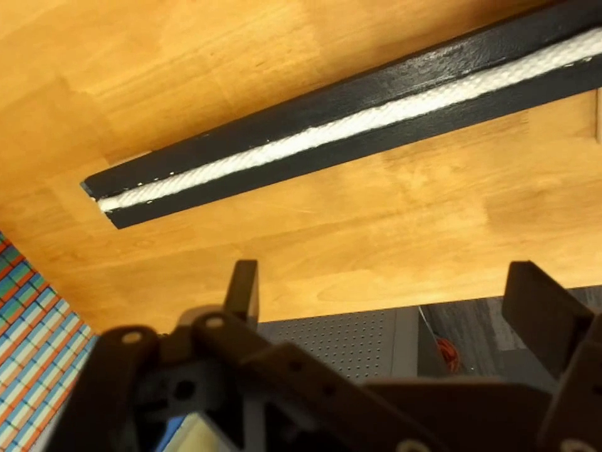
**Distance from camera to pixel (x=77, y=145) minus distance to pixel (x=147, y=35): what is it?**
Approx. 0.103 m

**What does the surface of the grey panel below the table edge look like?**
It is covered with rows of small dark dots or holes.

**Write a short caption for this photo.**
White cord in a black channel on a wooden table

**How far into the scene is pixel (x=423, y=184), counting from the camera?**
Approx. 0.474 m

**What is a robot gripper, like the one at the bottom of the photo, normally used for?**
It is normally used for grasping and holding objects so they can be moved.

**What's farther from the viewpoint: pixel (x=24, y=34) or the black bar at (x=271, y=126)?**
Pixel (x=24, y=34)

